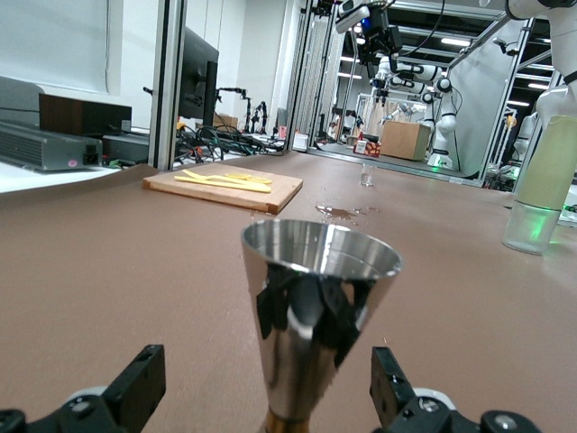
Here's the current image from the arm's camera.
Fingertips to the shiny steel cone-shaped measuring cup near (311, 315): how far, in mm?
about 70 mm

